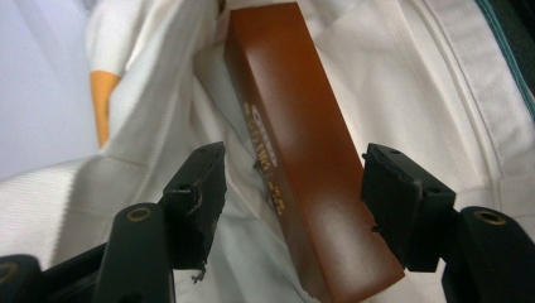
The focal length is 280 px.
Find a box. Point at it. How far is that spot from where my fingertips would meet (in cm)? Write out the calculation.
Where the fingertips would meet: pixel (288, 167), depth ≈ 11.2 cm
Box: pixel (297, 145), depth ≈ 16.0 cm
Forward = object depth - fingertip depth = 16.0 - 11.2 = 4.8 cm
Right of the fingertips ≈ 0.9 cm
Down from the fingertips ≈ -1.0 cm
Straight-line distance = √(forward² + right² + down²) = √(4.8² + 0.9² + (-1.0)²) = 5.0 cm
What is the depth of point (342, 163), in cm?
16.4
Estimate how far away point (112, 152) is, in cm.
10.3
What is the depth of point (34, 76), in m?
0.191
